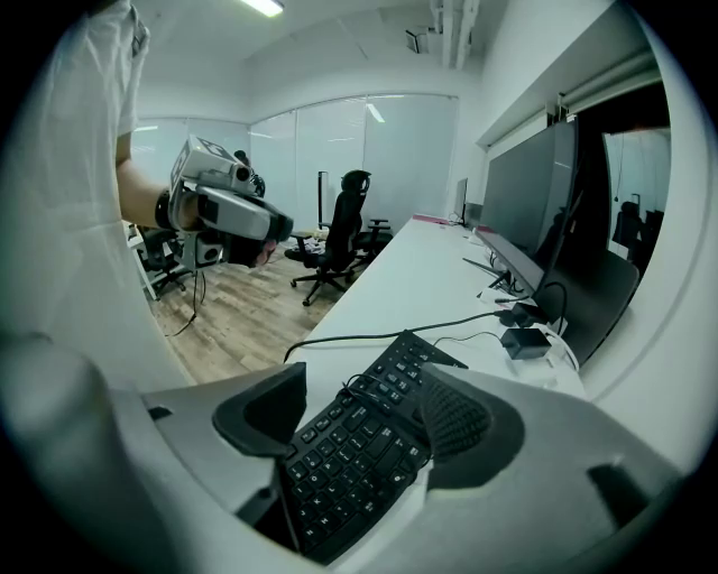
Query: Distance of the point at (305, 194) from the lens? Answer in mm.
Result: About 2533 mm
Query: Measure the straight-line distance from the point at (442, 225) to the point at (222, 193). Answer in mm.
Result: About 1660 mm
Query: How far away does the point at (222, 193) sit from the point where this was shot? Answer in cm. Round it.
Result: About 12 cm
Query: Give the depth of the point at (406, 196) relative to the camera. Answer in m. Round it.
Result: About 2.14 m
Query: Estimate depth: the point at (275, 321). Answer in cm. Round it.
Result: About 133 cm
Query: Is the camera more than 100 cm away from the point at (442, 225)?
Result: Yep
